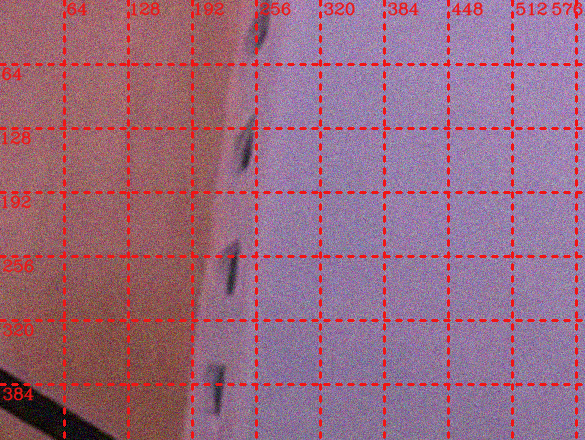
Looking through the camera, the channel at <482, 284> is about 9.1 centimeters away.
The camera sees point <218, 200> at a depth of 12.3 centimeters.
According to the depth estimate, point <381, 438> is 8.8 centimeters from the camera.
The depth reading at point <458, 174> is 9.3 centimeters.
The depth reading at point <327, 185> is 9.1 centimeters.
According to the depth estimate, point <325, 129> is 9.2 centimeters from the camera.
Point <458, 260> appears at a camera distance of 9.1 centimeters.
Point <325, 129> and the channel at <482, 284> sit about 2.1 centimeters from each other.
